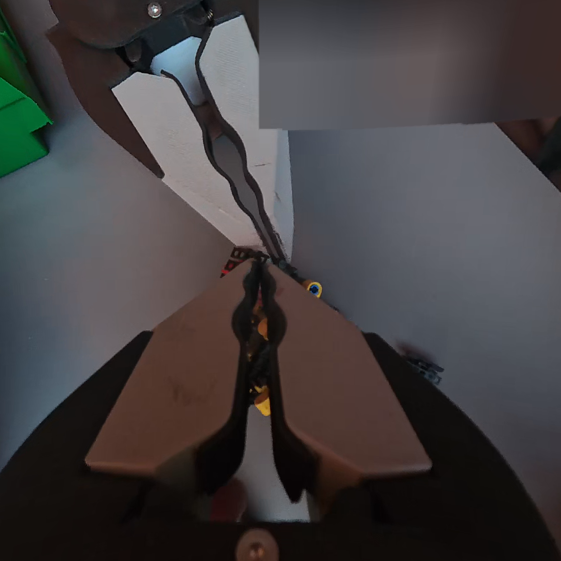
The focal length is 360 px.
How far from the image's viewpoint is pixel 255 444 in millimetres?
205

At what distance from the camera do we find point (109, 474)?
6.0 cm

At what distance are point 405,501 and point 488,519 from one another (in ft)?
0.041

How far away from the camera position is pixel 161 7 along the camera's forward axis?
0.147 meters

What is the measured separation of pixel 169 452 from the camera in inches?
2.51

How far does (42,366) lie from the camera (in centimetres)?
21.8

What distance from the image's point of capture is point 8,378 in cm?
21.5

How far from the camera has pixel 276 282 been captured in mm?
118

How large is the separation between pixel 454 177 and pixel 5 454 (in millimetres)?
335

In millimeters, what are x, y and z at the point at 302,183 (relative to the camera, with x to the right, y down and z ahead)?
(14, -66, 258)

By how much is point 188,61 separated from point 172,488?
180mm

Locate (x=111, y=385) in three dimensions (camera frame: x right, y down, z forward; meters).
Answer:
(-0.038, 0.023, 0.077)

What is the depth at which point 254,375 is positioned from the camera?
17.0 cm

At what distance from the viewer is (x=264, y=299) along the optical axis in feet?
0.420

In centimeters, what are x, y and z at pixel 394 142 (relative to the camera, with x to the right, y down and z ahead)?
(7.9, -9.6, 26.8)
